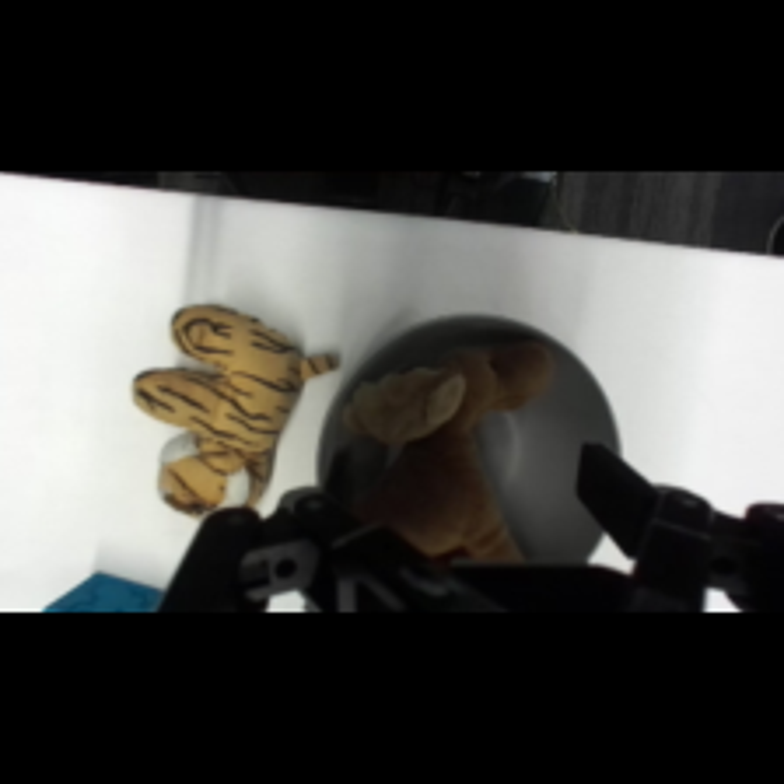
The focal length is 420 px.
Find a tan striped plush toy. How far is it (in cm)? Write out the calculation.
Location: (218, 400)
Endpoints: (165, 494), (265, 322)
Size in the image = sqrt((265 - 165)^2 + (494 - 322)^2) = 199 px
True size: about 12.2 cm
Distance from the camera = focal length * true size / size in the image = 420 * 12.2 / 199 = 25.7 cm
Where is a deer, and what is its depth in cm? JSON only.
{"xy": [421, 460], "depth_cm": 23.0}
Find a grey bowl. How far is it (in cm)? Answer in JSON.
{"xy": [547, 435], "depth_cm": 29.4}
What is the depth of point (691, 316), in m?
0.313
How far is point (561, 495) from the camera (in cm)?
28.4
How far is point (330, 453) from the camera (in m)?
0.258
